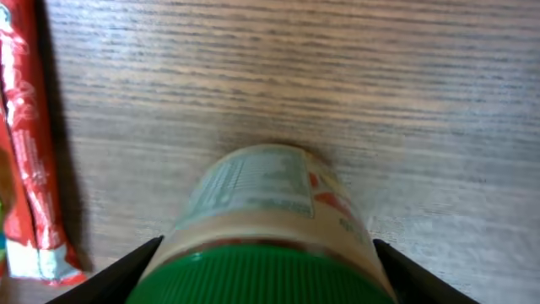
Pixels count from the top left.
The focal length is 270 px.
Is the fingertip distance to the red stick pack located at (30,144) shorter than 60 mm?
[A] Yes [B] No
B

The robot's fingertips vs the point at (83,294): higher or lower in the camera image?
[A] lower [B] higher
B

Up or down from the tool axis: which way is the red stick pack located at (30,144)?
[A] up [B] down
A

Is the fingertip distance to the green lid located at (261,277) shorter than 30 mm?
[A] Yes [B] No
B

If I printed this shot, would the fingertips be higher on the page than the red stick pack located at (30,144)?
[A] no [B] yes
A

